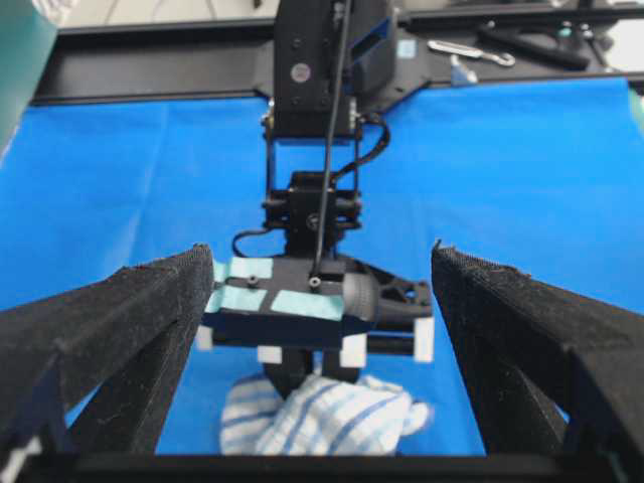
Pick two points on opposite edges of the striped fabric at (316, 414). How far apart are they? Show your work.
Real size ≈ 14.4 cm
Opposite edges: (222, 414), (432, 414)
Size in the image = 432 - 222 = 210 px
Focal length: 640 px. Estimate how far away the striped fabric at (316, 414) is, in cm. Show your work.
Depth = focal length · real size / size in the image = 640 · 14.4 / 210 = 43.9 cm
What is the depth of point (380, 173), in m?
0.644
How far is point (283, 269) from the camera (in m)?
0.322
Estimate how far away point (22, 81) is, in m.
0.775
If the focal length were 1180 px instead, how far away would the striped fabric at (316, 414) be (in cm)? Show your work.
Depth = focal length · real size / size in the image = 1180 · 14.4 / 210 = 80.9 cm
